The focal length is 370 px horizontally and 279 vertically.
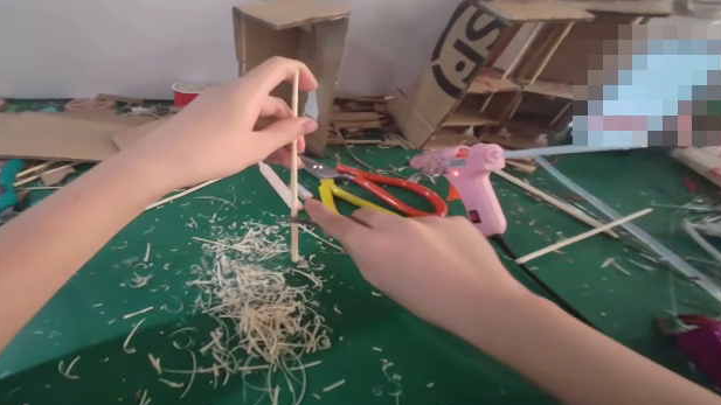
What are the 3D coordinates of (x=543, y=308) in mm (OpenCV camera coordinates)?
(94, 76, 237)

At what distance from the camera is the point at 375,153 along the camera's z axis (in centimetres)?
48.3

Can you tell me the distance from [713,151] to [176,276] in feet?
2.124

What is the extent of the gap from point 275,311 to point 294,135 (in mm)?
164

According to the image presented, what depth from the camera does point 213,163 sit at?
187mm

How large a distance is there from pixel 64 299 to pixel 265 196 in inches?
8.33

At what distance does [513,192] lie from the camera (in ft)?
1.480

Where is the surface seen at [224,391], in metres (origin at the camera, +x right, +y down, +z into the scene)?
(-0.080, 0.149, 0.208)

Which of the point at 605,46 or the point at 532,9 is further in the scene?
the point at 605,46

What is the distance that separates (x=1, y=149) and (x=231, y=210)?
0.932 feet

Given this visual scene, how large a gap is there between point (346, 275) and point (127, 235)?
0.197 meters

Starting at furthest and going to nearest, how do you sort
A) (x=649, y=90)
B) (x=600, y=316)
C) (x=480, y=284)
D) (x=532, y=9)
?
(x=649, y=90)
(x=532, y=9)
(x=600, y=316)
(x=480, y=284)

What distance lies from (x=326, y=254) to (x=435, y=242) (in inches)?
4.42

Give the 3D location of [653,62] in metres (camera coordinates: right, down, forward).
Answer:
(0.336, -0.225, 0.548)

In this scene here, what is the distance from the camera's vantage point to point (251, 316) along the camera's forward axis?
0.812ft

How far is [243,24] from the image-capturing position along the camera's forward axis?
1.023 feet

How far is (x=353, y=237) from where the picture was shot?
0.248m

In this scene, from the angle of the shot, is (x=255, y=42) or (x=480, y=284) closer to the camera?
(x=480, y=284)

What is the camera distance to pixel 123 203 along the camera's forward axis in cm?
16.1

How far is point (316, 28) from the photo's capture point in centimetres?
33.7

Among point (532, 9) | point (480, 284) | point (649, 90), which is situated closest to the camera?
point (480, 284)

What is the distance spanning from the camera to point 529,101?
52.7cm
